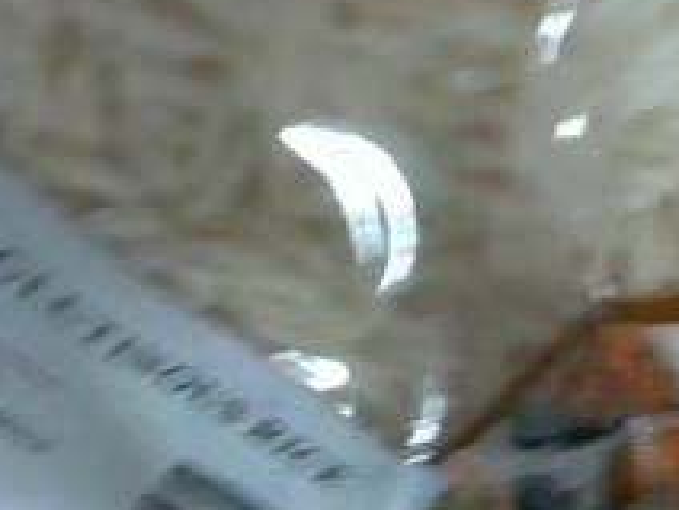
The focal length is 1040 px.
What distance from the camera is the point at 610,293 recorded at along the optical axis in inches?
3.45

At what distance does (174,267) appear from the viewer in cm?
9.5

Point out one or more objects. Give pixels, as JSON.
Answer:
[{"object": "clear rice bag", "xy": [485, 59]}]

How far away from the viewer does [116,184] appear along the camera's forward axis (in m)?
0.093

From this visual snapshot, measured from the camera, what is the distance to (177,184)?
0.092 m

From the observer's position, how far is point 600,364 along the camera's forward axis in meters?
0.090

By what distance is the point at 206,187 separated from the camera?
0.301 ft

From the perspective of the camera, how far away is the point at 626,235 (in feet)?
0.281
